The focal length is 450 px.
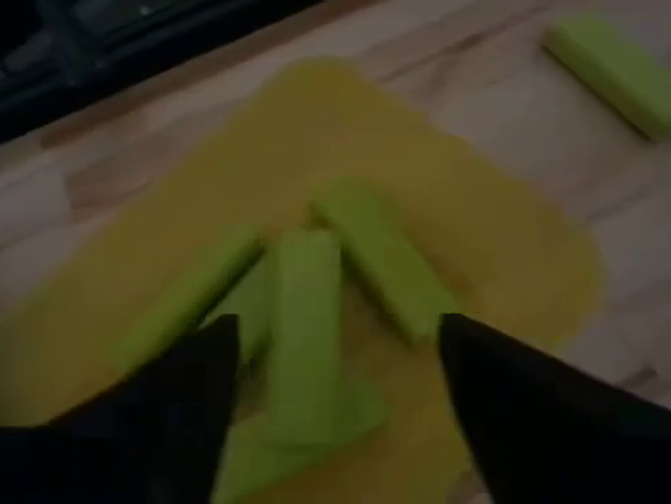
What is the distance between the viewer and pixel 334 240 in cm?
18.4

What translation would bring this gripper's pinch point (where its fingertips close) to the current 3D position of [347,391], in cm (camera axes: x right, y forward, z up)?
(0.3, 6.5, -3.3)

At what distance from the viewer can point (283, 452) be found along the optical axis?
16.4 centimetres

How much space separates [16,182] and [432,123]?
0.720 feet

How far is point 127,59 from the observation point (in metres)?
0.234

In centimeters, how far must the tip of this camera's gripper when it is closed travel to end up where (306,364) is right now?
6.1

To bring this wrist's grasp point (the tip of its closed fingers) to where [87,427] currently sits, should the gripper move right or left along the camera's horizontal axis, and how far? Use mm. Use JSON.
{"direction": "left", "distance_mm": 31}

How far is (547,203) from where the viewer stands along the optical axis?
0.722ft

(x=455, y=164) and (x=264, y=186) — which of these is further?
(x=455, y=164)

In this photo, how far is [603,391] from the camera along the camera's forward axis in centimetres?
7.0

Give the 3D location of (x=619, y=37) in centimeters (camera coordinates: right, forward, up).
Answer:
(14.1, 23.7, 10.7)

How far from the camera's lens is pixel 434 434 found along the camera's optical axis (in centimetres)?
18.5

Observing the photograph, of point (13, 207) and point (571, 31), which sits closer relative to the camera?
point (13, 207)

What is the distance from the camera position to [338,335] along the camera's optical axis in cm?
17.5

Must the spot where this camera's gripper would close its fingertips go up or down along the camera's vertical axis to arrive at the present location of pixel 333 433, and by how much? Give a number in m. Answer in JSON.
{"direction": "down", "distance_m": 0.043}

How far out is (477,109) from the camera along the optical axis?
0.781 ft

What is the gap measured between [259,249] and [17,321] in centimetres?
9.4

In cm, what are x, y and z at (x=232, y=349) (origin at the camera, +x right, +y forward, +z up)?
(-2.2, 9.4, -2.1)

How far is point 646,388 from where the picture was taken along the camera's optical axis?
192 mm

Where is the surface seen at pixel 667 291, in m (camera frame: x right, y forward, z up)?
(0.143, 0.206, -0.017)

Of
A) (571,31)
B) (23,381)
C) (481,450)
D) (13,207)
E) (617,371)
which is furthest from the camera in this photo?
(571,31)

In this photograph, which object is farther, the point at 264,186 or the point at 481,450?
the point at 264,186

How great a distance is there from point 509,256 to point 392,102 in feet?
0.321

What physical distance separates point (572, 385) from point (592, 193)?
0.586ft

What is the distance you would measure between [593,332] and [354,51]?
183 mm

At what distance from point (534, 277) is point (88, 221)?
0.700 ft

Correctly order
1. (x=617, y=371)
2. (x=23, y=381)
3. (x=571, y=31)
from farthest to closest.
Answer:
(x=571, y=31) > (x=617, y=371) > (x=23, y=381)
